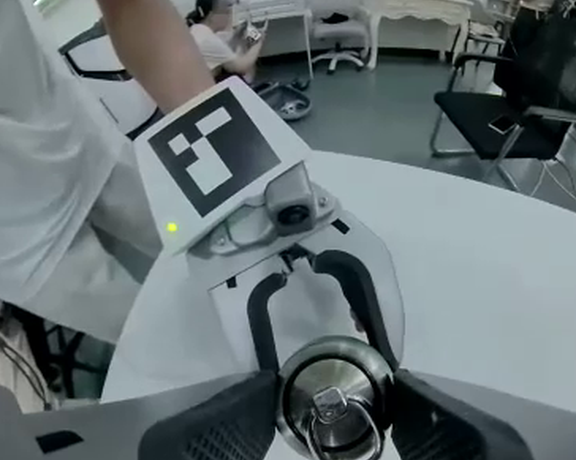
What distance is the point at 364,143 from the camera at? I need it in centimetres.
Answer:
145.0 centimetres
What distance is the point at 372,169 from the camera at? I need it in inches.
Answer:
13.4 inches
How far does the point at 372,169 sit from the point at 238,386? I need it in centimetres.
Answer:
33.0 centimetres
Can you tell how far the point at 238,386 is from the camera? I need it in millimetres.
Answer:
89 millimetres
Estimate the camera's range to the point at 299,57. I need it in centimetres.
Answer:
237.3 centimetres
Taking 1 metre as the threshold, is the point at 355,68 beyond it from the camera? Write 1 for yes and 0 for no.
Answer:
1
